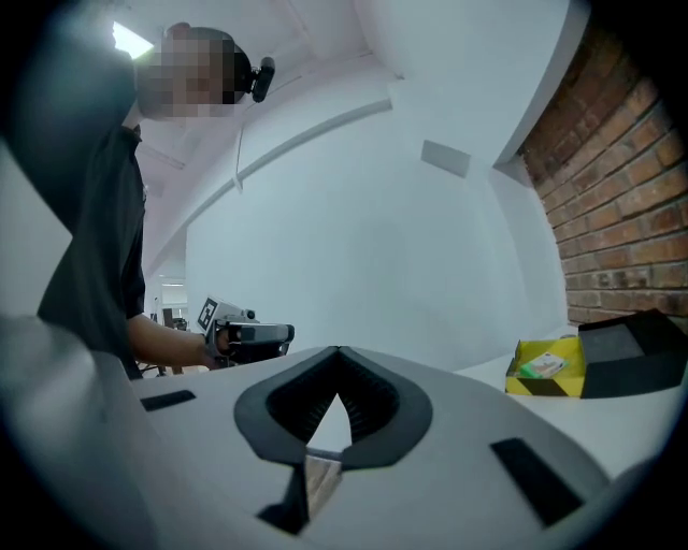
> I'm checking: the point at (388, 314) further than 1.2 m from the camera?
No
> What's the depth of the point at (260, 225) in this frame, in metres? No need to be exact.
1.00 m
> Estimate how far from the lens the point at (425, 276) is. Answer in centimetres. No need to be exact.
67 cm
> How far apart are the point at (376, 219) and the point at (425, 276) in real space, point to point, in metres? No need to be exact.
0.35 m
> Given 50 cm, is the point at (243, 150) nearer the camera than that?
No
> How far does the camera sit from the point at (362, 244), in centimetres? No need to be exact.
78 cm
